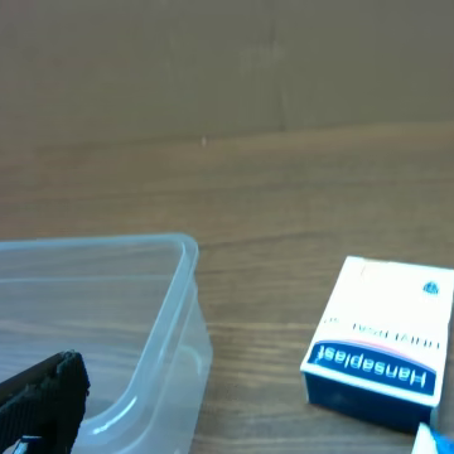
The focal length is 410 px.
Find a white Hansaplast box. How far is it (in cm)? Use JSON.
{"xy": [375, 360], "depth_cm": 24.2}
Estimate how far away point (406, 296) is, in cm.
27.7
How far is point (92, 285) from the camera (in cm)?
29.5
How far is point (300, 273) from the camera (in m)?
0.367
